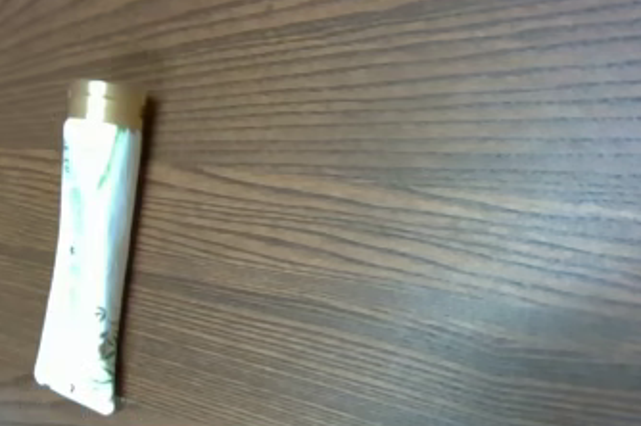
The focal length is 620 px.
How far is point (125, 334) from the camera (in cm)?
42.3
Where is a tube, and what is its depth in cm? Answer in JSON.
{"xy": [94, 246], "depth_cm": 39.3}
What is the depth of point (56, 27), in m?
0.46
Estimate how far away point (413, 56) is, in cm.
34.4
